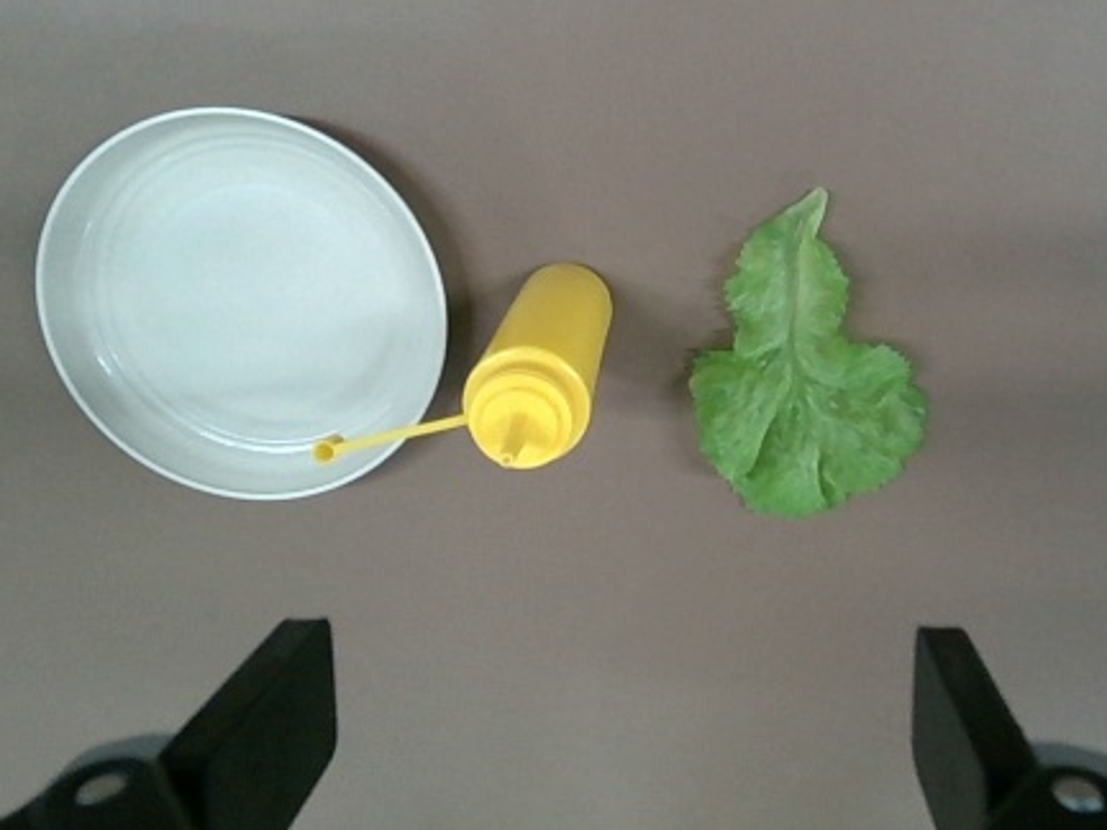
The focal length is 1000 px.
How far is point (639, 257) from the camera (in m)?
0.500
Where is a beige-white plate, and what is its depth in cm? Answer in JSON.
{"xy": [239, 303], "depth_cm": 50.0}
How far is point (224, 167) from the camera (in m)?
0.479
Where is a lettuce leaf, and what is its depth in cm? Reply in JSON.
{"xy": [805, 385], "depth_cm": 50.2}
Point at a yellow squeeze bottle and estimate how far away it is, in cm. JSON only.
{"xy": [539, 365], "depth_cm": 37.2}
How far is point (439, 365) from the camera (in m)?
0.491
